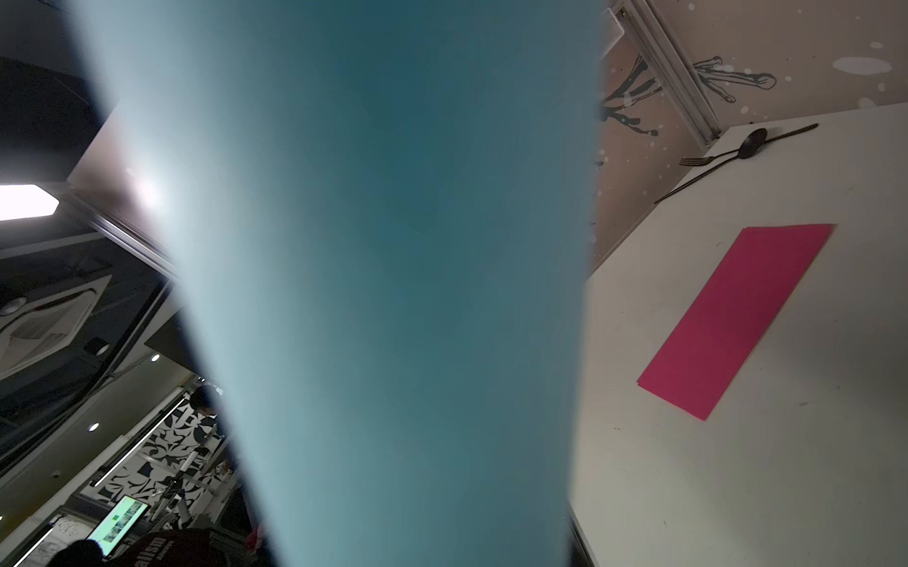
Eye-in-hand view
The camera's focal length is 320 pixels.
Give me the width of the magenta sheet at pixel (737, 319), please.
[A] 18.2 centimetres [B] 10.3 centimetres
[B]
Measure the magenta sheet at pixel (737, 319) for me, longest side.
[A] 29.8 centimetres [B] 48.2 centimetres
[A]
